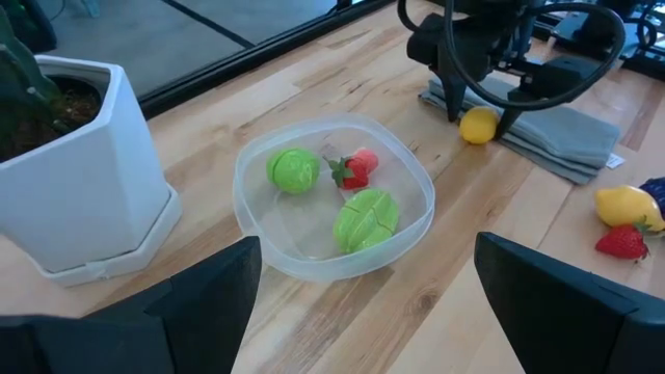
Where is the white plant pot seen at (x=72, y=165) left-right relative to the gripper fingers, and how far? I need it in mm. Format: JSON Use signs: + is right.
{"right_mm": -179}
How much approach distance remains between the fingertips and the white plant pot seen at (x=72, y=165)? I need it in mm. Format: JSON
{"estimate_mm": 109}
